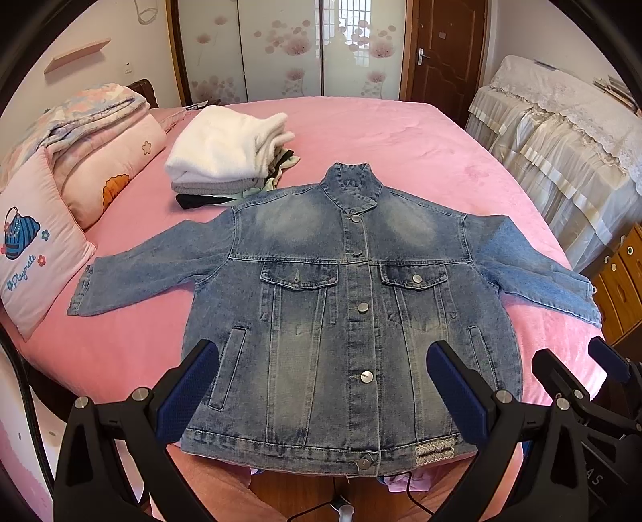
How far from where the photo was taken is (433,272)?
0.406 m

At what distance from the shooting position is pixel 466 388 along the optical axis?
7.0 centimetres

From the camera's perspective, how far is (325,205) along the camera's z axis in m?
0.523

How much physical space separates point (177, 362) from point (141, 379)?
8.1cm

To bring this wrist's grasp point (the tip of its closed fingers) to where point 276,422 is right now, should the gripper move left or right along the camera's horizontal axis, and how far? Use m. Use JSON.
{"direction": "left", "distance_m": 0.057}

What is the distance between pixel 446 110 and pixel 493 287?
9.656 ft

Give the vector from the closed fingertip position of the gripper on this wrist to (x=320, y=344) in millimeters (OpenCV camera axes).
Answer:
(1, 67, 210)

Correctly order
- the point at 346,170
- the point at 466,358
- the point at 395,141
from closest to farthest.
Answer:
the point at 466,358
the point at 346,170
the point at 395,141

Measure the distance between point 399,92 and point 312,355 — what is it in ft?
7.646

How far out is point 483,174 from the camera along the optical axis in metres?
0.649

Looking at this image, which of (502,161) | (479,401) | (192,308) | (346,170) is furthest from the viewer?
(502,161)

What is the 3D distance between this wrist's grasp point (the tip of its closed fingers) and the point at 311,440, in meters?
0.221

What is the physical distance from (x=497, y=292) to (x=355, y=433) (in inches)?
13.96

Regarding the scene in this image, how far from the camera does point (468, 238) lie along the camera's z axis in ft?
1.464

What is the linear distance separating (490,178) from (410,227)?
462 millimetres

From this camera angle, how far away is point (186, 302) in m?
0.381

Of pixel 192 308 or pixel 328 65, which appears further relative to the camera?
pixel 328 65

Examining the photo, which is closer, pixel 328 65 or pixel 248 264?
pixel 248 264

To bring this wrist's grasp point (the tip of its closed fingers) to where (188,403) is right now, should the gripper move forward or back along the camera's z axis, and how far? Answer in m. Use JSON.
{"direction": "back", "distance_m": 0.055}

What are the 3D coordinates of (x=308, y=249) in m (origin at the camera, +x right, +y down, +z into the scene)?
(-0.022, -0.042, 0.450)

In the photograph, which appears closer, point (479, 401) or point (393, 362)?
point (479, 401)

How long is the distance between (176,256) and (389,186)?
1.726 feet

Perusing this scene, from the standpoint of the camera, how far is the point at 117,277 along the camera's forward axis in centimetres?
40.6

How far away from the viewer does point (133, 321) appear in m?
0.355

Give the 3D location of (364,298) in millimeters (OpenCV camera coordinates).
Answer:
(70, 41, 382)

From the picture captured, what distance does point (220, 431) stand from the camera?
0.856 feet

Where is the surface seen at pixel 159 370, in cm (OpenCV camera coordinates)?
(-25.1, 15.4, 30.5)
